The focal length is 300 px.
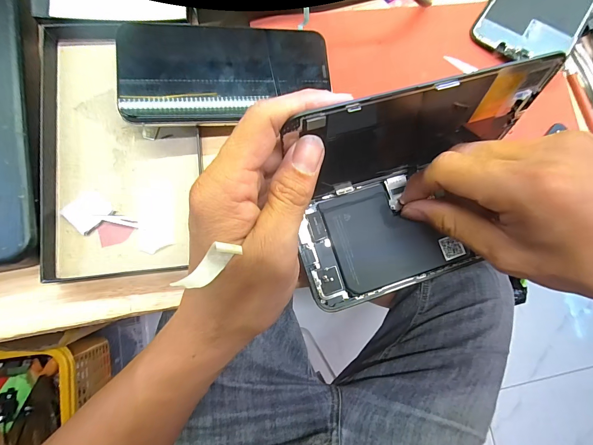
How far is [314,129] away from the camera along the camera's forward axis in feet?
0.482

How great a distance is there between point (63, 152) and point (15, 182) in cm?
3.4

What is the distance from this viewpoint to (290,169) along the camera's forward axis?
5.93 inches

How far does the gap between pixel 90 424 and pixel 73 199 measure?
0.447 feet

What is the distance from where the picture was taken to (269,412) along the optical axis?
329 millimetres

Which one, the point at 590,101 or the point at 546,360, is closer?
the point at 590,101

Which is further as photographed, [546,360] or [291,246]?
[546,360]

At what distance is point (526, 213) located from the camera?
137 mm

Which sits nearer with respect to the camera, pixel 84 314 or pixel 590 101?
pixel 84 314

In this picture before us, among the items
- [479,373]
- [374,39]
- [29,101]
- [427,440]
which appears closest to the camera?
[29,101]

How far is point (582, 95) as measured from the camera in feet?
0.821

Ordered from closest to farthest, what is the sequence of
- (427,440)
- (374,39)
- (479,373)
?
(374,39) < (427,440) < (479,373)

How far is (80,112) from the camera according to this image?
8.31 inches

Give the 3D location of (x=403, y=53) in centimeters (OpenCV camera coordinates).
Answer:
(8.4, -13.3, 23.8)

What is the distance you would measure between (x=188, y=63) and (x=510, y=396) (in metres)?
1.221

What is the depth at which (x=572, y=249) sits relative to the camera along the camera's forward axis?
13.7cm

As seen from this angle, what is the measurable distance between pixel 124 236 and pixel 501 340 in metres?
0.476

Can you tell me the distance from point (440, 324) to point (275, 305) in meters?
0.366

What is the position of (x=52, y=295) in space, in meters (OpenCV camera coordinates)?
(-0.158, 0.048, 0.197)

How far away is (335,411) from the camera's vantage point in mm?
352

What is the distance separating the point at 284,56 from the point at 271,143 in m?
0.109

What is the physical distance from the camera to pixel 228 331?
0.496ft

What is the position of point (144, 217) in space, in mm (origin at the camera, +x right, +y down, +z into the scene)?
(-103, -4, 207)
